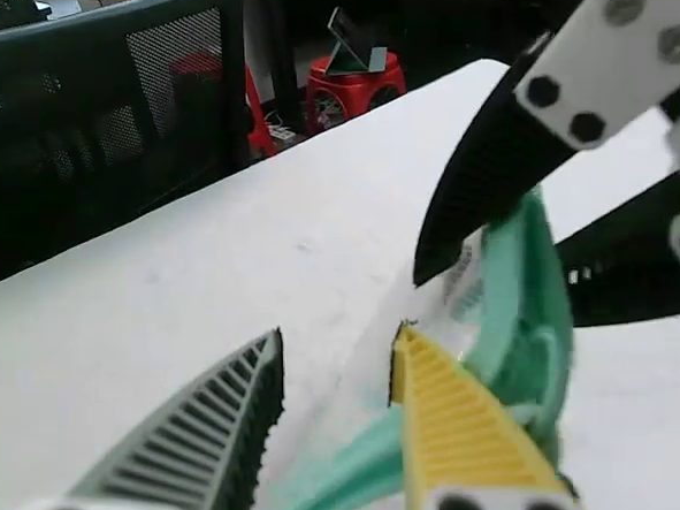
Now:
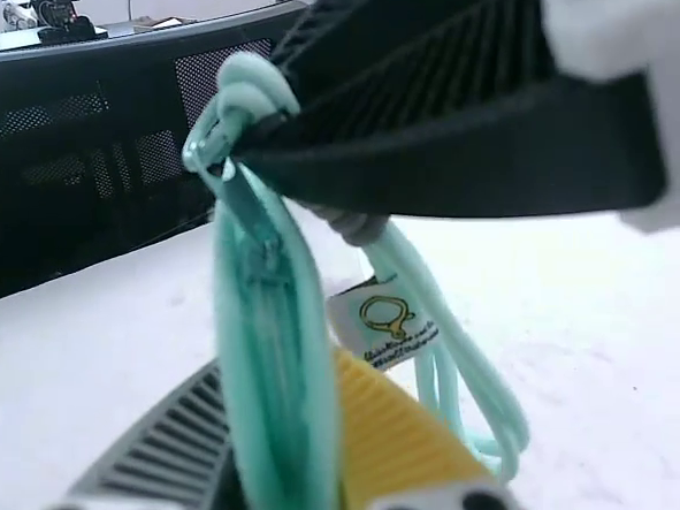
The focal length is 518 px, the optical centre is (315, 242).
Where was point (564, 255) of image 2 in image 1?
hidden
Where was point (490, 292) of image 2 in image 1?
hidden
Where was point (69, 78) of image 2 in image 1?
[18, 62]
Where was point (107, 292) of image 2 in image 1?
[82, 276]
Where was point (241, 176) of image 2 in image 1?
moved
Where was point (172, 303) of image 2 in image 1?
[147, 281]
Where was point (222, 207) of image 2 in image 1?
moved
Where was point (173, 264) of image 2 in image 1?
[144, 242]
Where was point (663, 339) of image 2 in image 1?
hidden
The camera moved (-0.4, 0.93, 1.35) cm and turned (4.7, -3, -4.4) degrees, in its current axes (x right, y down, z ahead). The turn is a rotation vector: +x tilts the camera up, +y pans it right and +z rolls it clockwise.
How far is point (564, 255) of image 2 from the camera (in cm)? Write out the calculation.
Same point in image 1: hidden, so can't triangulate
Depth by eye: about 44.0 cm
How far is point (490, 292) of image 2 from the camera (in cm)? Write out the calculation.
Same point in image 1: hidden, so can't triangulate
Depth by eye: about 40.5 cm
